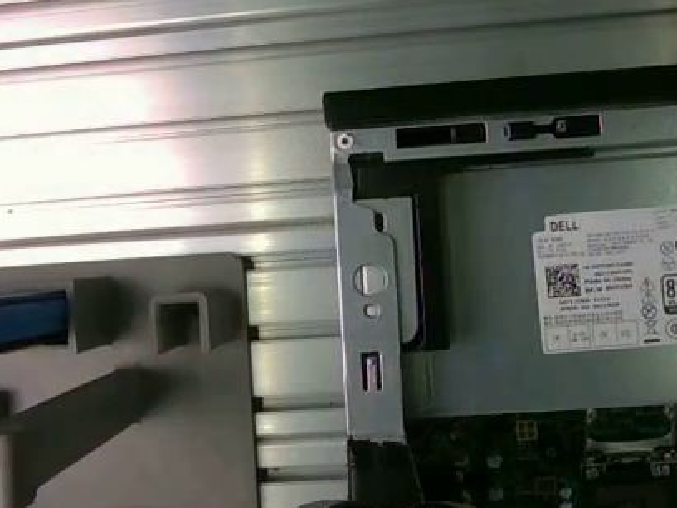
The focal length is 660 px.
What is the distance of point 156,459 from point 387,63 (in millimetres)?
256

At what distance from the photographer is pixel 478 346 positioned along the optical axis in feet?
0.674

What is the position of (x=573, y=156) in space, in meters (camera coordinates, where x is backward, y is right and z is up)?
(-0.200, 0.072, 0.030)

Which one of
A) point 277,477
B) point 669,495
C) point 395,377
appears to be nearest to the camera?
point 395,377

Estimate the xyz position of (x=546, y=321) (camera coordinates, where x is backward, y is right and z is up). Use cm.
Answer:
(-20.4, 6.4, -2.1)

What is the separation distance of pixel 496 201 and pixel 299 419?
8.30 inches

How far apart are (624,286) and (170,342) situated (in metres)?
0.226

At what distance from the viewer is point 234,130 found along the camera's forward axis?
37.1cm

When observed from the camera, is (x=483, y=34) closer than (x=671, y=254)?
No

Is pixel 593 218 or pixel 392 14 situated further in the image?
pixel 392 14

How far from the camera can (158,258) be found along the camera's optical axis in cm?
37.2

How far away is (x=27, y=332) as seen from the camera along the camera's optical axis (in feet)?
0.997

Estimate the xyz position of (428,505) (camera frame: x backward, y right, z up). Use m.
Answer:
(-0.121, 0.016, -0.045)

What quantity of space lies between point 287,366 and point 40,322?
130 millimetres

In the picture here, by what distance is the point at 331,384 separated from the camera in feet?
1.209

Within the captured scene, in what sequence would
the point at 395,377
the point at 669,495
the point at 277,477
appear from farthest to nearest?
the point at 277,477 → the point at 669,495 → the point at 395,377

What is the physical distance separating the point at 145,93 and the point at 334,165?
219 millimetres

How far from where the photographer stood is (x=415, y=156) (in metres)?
0.197

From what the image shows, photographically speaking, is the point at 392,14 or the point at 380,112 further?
the point at 392,14

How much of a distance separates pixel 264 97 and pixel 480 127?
0.660 feet

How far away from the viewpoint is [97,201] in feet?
1.244

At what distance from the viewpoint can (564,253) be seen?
7.97 inches

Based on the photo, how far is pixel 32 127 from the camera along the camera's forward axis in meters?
0.381
